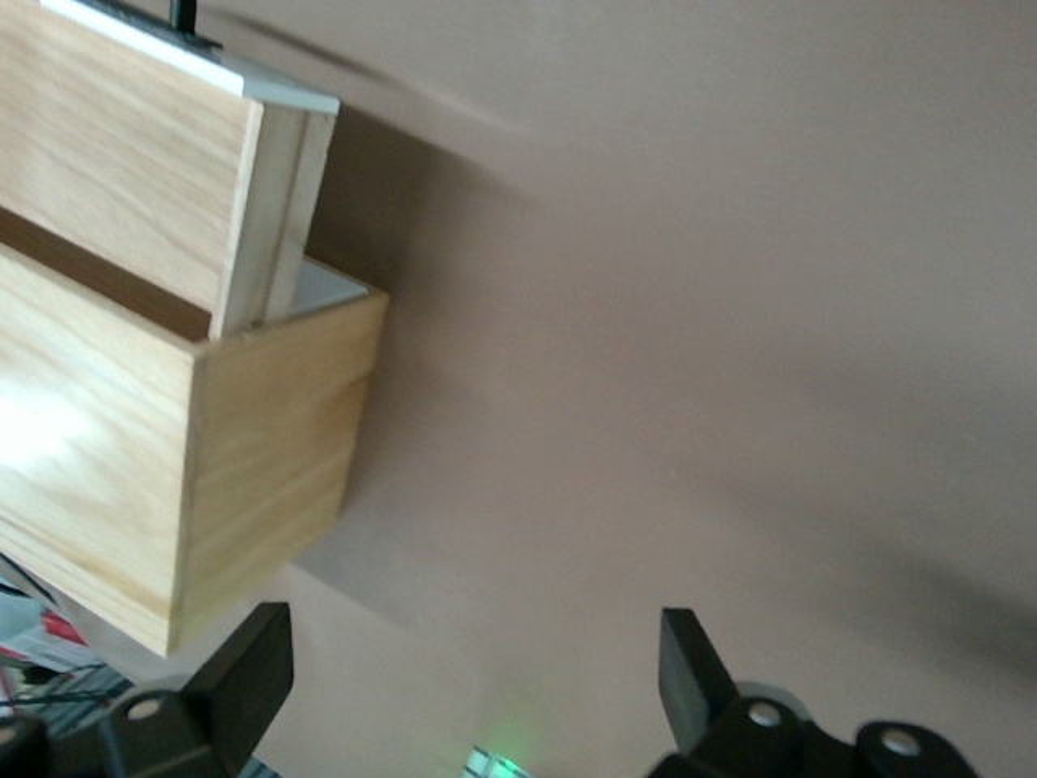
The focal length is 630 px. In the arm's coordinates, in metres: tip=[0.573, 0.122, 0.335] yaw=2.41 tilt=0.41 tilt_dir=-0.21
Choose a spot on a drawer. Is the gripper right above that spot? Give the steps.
Drawer: at (130, 146)
Going straight down, the gripper lands at: (664, 338)
Offset right in the image ≈ -0.324 m
Offset up in the image ≈ 0.134 m
Image right, in the arm's axes = (cos(yaw), sin(yaw)) = (cos(2.41), sin(2.41)) = (-0.744, 0.668)
Image up, in the arm's axes = (-sin(yaw), cos(yaw)) = (-0.668, -0.744)
Move = offset right · image right + offset up · image up = -0.324 · (-0.744, 0.668) + 0.134 · (-0.668, -0.744) = (0.152, -0.316) m
New position = tip + move = (0.573, 0.122) + (0.152, -0.316) = (0.725, -0.194) m
Distance to move = √(0.152² + (-0.316)²) = 0.351 m
Lined up (within 0.02 m)? 0.351 ≥ 0.02, so no
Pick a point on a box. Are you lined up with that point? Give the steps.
Box: at (164, 470)
Going straight down, the gripper lands at: (664, 338)
Offset right in the image ≈ -0.277 m
Offset up in the image ≈ -0.060 m
Image right, in the arm's axes = (cos(yaw), sin(yaw)) = (cos(2.41), sin(2.41)) = (-0.744, 0.668)
Image up, in the arm's axes = (-sin(yaw), cos(yaw)) = (-0.668, -0.744)
Move = offset right · image right + offset up · image up = -0.277 · (-0.744, 0.668) + (-0.060) · (-0.668, -0.744) = (0.246, -0.140) m
New position = tip + move = (0.573, 0.122) + (0.246, -0.140) = (0.819, -0.018) m
Distance to move = √(0.246² + (-0.140)²) = 0.283 m
Lined up (within 0.02 m)? 0.283 ≥ 0.02, so no
